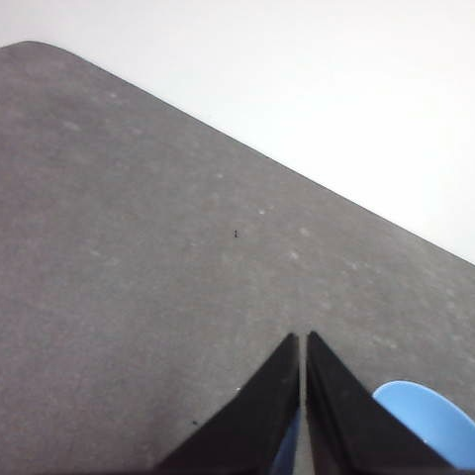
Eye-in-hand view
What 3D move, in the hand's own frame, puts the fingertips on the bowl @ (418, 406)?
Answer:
right by 9 centimetres, down by 18 centimetres, forward by 19 centimetres
